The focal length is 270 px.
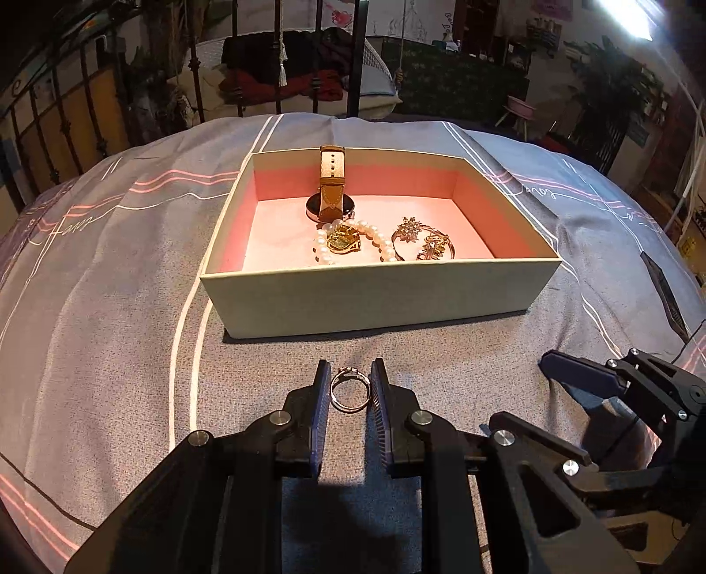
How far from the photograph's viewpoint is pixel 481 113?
207.4cm

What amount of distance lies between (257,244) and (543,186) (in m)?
0.38

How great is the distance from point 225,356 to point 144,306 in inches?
2.90

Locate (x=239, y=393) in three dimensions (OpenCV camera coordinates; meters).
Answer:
(-0.055, 0.046, 0.118)

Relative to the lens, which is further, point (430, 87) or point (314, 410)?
point (430, 87)

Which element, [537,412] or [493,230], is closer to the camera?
[537,412]

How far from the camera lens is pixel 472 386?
0.13 m

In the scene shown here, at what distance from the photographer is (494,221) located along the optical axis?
19.2cm

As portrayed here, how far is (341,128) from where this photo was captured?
330 millimetres

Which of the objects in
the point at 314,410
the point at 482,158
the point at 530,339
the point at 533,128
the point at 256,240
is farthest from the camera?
the point at 533,128

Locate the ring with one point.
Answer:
[350, 390]

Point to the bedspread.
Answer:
(110,335)

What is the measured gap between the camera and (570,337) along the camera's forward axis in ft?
0.47

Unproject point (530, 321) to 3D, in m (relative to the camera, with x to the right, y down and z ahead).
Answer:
(0.122, 0.016, 0.157)

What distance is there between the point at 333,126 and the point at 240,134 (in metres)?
0.13

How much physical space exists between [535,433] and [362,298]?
0.10 m

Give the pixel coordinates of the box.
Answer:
(375, 296)

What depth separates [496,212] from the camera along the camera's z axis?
0.19 meters

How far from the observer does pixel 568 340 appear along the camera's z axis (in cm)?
14.3

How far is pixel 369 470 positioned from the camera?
102mm
